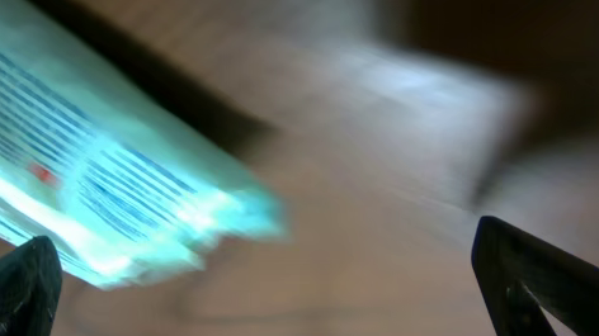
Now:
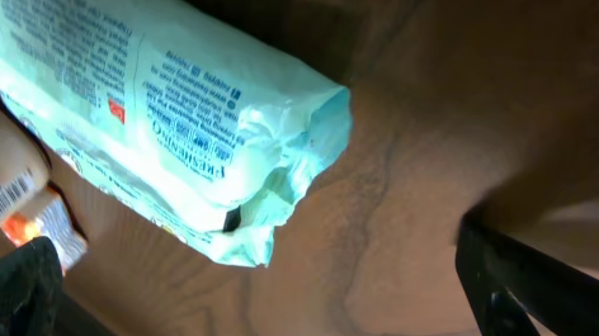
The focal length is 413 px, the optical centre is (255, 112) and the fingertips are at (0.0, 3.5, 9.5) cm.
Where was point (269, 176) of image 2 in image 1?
[193, 242]
